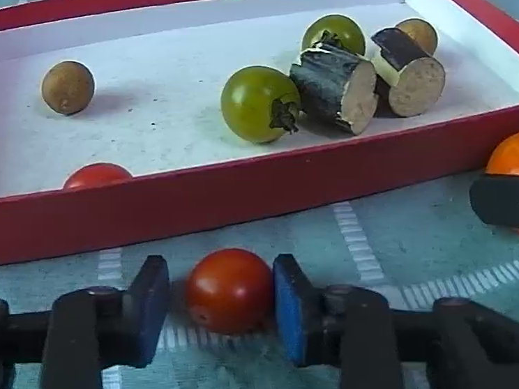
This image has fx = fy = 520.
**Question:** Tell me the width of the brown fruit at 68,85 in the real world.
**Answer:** 2.6 cm.

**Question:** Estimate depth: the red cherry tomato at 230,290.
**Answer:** 14.0 cm.

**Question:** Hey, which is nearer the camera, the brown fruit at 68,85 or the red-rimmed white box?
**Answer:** The brown fruit.

